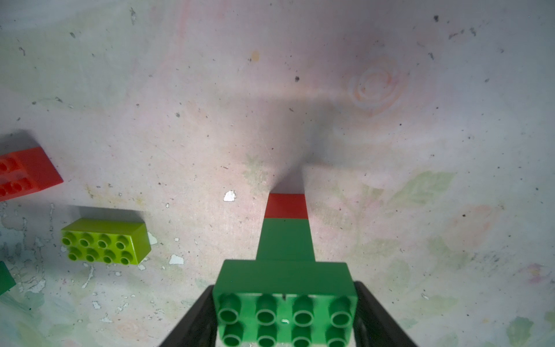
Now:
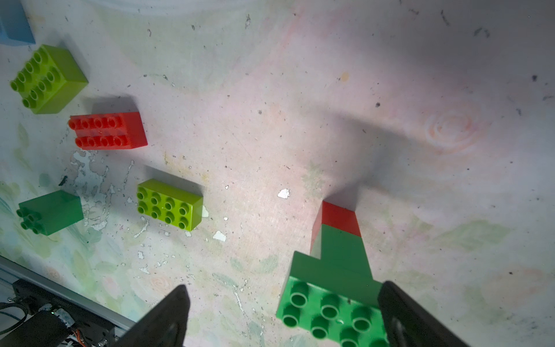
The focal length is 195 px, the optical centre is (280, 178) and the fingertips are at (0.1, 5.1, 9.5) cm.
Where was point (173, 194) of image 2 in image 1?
[106, 229]
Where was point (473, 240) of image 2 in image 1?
[423, 193]
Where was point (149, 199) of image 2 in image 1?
[78, 242]
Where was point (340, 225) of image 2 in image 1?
[285, 214]
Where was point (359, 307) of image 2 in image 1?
[297, 298]
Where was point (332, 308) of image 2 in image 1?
[266, 312]
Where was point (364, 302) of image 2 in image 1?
[300, 293]
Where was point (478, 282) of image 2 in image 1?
[438, 232]
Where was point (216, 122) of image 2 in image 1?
[133, 137]
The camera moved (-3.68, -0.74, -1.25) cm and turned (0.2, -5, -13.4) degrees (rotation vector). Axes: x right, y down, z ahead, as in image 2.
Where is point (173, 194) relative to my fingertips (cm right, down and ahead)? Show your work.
In image 1: (106, 229)
Lens distortion: small
Without the rotation = (106, 229) rotated by (-0.2, 5, 13.4) degrees = (128, 189)
Parallax in x = 128 − 173 = -45 px
Pixels from centre = 128 − 280 = -152 px
Depth = (focal length × move right − pixels from centre × move ahead) / parallax = (195 × (-3.68) − (-152) × (-1.25)) / (-45) = (-717.6 − 190) / (-45) = -907.6 / (-45) = 20.2 cm
Right of the camera ≈ -11.1 cm
Down from the camera ≈ 1.5 cm
Offset = (right, down, depth) − fingertips = (-11.1, 1.5, 20.2) − (0.1, 5.1, 9.5) = (-11.2, -3.6, 10.7) cm
If I closed now, would that point be between the fingertips? no
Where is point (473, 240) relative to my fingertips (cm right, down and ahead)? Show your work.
In image 1: (423, 193)
Lens distortion: small
Without the rotation = (423, 193) rotated by (-0.2, 5, 13.4) degrees = (443, 232)
Parallax in x = 443 − 473 = -30 px
Pixels from centre = 443 − 280 = 163 px
Depth = (focal length × move right − pixels from centre × move ahead) / parallax = (195 × (-3.68) − 163 × (-1.25)) / (-30) = (-717.6 − (-203.75)) / (-30) = -513.85 / (-30) = 17.1 cm
Right of the camera ≈ 16.9 cm
Down from the camera ≈ 5.0 cm
Offset = (right, down, depth) − fingertips = (16.9, 5.0, 17.1) − (0.1, 5.1, 9.5) = (16.8, -0.1, 7.6) cm
If I closed now, would that point be between the fingertips? no
